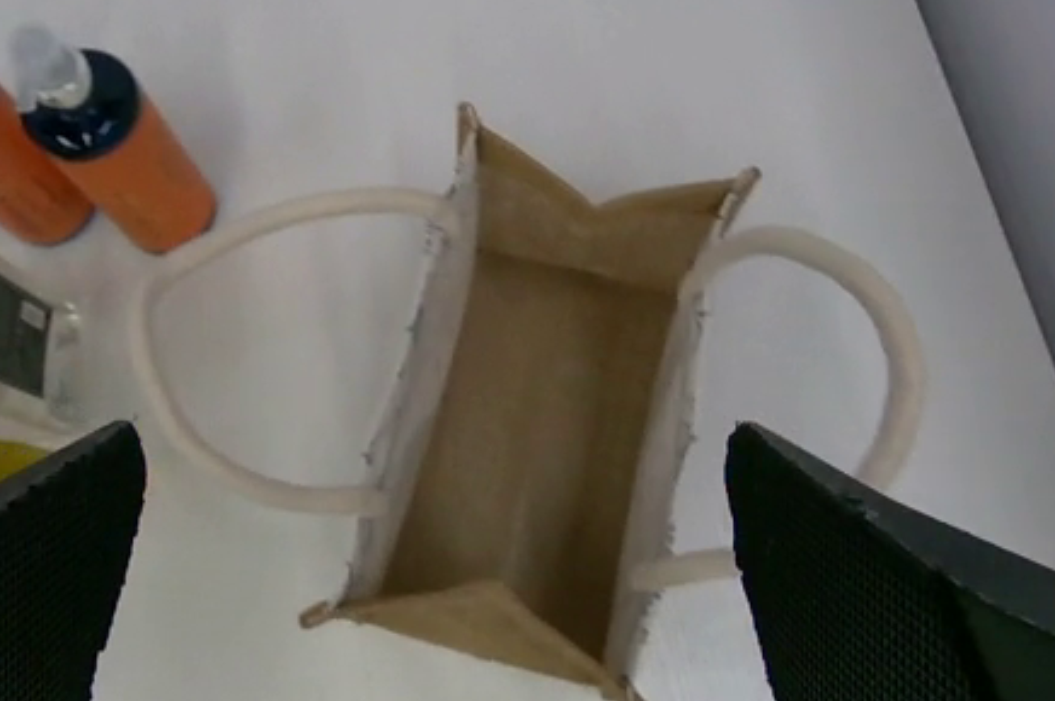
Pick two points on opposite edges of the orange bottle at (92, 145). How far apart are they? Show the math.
Physical size ≈ 5.2 cm
Endpoints: (60, 171), (149, 100)
Size in the image = sqrt((149 - 60)^2 + (171 - 100)^2) = 114 px
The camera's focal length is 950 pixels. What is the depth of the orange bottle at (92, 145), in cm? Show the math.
Depth = focal length * physical size / size in the image = 950 * 5.2 / 114 = 43.3 cm
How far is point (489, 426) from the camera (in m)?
0.51
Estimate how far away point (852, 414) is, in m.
0.50
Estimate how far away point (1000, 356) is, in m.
0.51
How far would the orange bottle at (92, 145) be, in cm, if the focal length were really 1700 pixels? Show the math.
Depth = focal length * physical size / size in the image = 1700 * 5.2 / 114 = 77.5 cm
